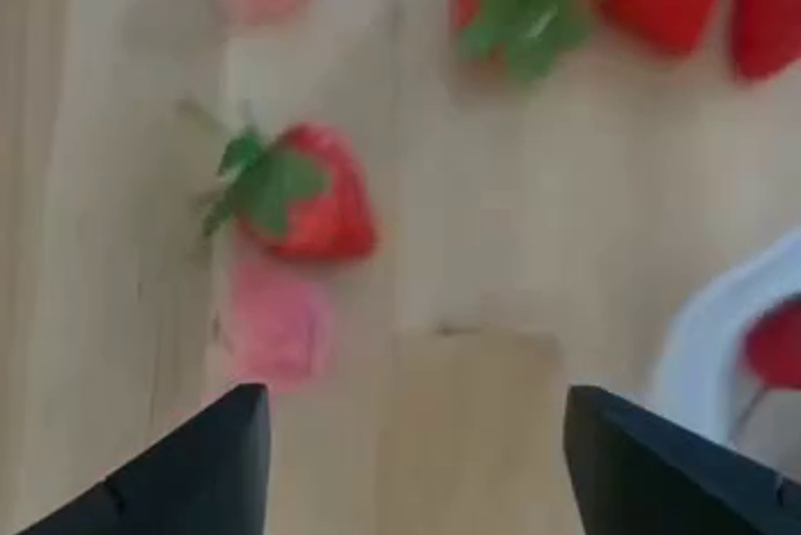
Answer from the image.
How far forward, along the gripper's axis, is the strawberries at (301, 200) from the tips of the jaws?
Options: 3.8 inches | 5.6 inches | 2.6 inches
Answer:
2.6 inches
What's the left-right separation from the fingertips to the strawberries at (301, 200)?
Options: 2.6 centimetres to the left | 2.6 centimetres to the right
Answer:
2.6 centimetres to the left
